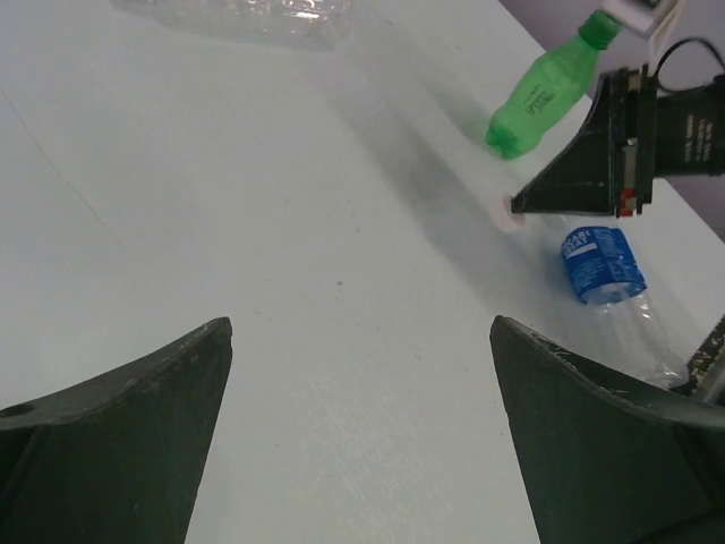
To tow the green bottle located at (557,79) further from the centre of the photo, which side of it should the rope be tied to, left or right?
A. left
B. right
B.
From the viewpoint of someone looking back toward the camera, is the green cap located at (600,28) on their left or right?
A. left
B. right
A.
